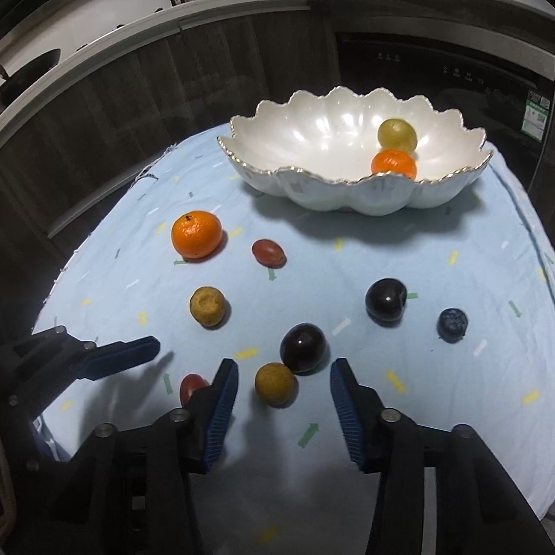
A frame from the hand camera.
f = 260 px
Query: How wide must the gripper open to fit around the small yellow-brown kumquat seen at (274, 383), in millimeters?
Result: Around 24 mm
Query: Let me know the depth of the pale blue cloth-covered table seen at (471, 384). Measure in millimeters.
Result: Around 121 mm
